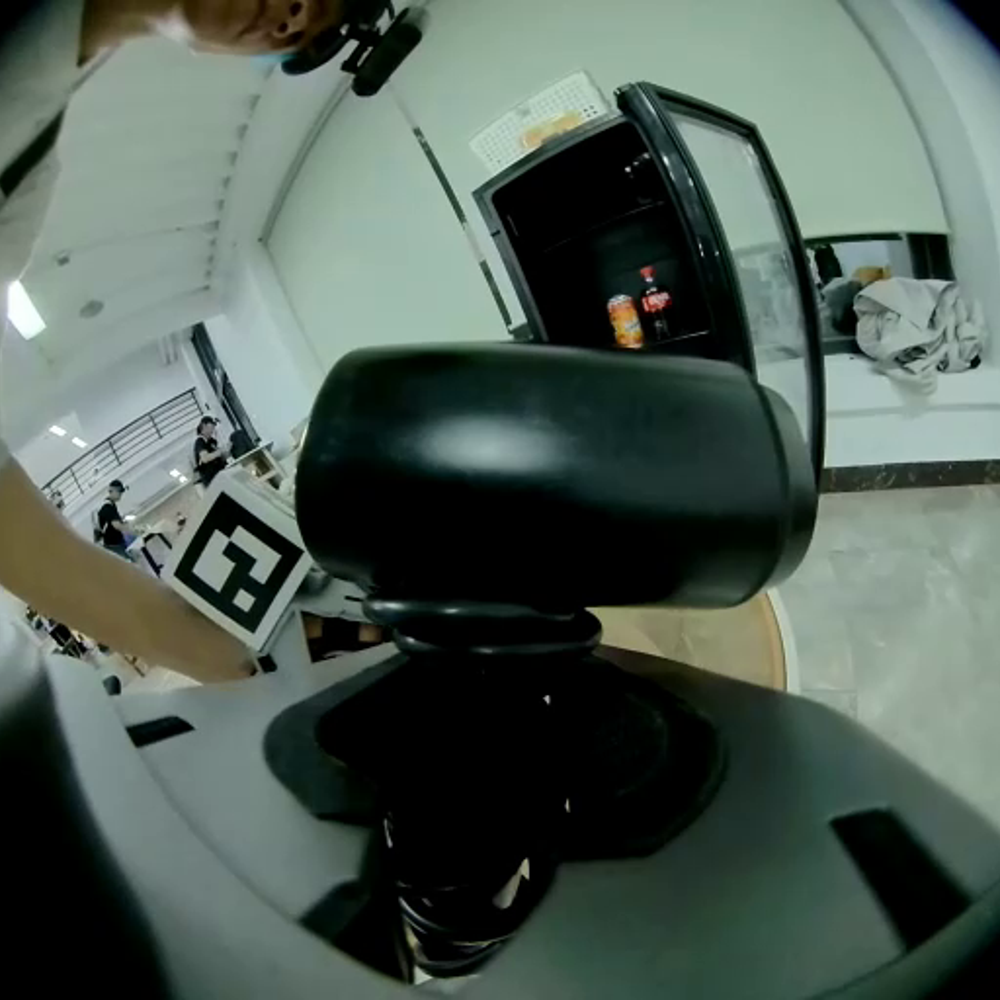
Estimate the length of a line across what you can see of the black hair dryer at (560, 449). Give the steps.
Physical size ≈ 6.4 cm
Endpoints: (547, 603), (569, 348)
Apparent size = sqrt((569 - 547)^2 + (603 - 348)^2) = 256 px
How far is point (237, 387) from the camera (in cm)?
307.2
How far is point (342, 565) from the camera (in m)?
0.074
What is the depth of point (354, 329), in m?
1.706
